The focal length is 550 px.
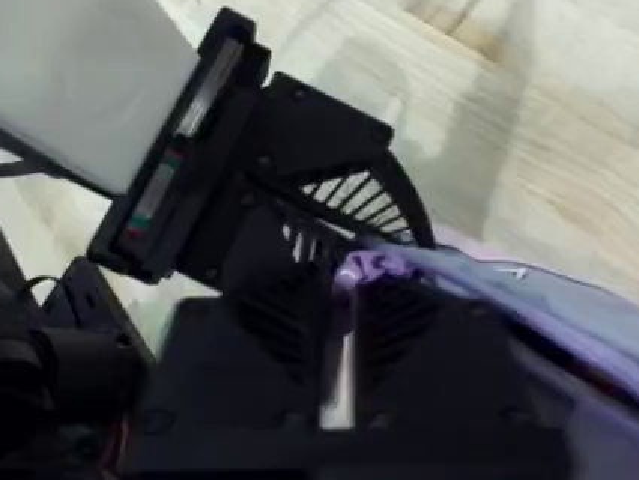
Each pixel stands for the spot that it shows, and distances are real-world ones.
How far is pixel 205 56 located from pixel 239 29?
0.017 meters

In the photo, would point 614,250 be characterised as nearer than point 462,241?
Yes

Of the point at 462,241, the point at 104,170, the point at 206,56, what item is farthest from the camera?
the point at 462,241

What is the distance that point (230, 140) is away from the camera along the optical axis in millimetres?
198

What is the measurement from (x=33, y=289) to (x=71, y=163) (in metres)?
0.359

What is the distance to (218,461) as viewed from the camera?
97 millimetres

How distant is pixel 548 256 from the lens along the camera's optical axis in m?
0.268

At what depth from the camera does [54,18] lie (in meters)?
0.137

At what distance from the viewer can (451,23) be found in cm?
31.9

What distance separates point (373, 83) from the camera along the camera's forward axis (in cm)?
34.0

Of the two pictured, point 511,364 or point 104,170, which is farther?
point 104,170

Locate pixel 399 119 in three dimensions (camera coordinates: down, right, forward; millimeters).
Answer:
(-72, 48, 326)

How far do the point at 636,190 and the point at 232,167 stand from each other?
0.186 m

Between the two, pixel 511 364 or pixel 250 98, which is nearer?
pixel 511 364

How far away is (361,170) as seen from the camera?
0.219 m

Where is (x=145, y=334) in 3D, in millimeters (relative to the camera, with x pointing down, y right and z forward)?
(69, -126, 403)

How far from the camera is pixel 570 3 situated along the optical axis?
284 millimetres

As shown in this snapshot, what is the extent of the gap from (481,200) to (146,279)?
179 millimetres

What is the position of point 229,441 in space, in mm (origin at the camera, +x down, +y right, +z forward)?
(37, -16, 101)

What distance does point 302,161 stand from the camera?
0.210m

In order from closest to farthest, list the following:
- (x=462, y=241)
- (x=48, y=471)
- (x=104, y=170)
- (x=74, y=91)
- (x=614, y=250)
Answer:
(x=48, y=471), (x=74, y=91), (x=104, y=170), (x=614, y=250), (x=462, y=241)

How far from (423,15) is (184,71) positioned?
0.199 meters

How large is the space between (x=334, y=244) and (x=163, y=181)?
69mm
